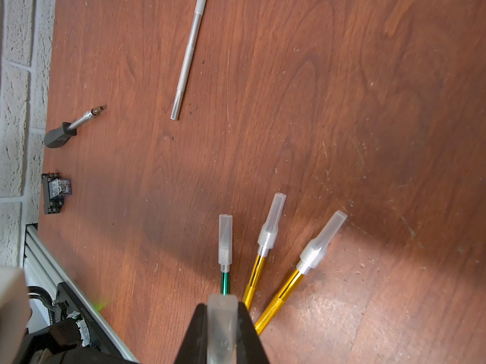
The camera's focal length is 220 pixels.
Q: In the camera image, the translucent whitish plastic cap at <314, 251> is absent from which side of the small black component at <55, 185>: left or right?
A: left
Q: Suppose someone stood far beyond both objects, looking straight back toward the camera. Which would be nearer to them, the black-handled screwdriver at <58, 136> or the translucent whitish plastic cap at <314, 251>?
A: the black-handled screwdriver
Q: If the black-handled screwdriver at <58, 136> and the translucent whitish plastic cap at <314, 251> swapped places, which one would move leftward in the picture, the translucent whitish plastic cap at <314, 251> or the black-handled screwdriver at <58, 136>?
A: the translucent whitish plastic cap
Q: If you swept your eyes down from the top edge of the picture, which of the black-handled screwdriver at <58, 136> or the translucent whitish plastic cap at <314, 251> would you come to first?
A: the black-handled screwdriver
